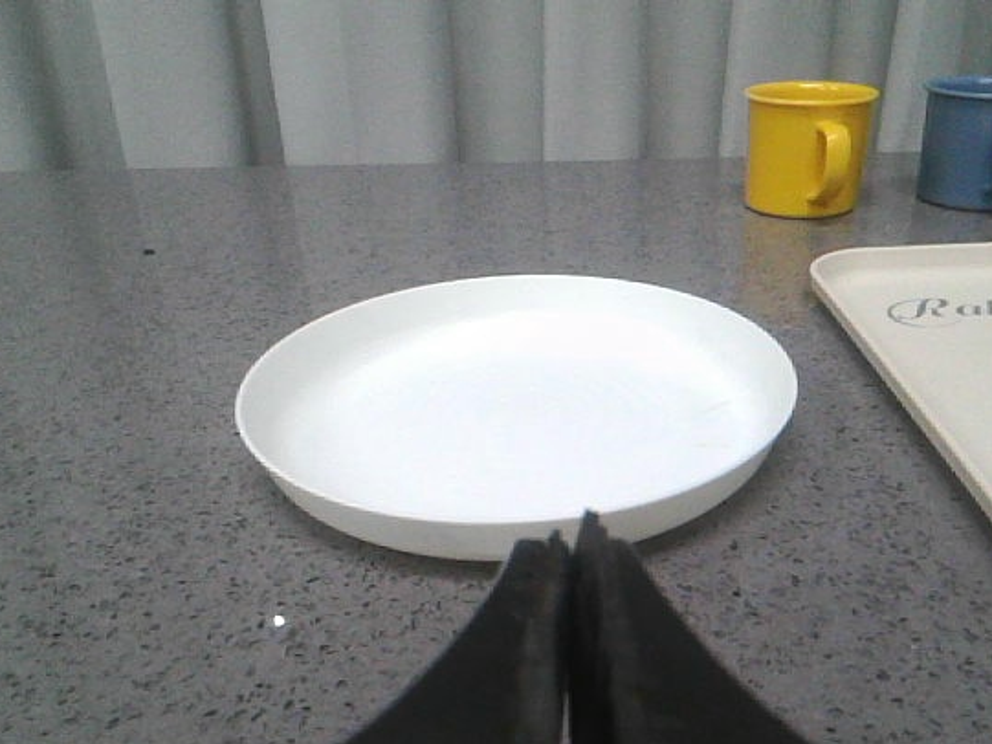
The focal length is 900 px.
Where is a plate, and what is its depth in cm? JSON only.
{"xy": [450, 420], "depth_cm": 32.0}
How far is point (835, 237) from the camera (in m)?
0.515
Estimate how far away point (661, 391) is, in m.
0.336
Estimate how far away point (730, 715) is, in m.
0.073
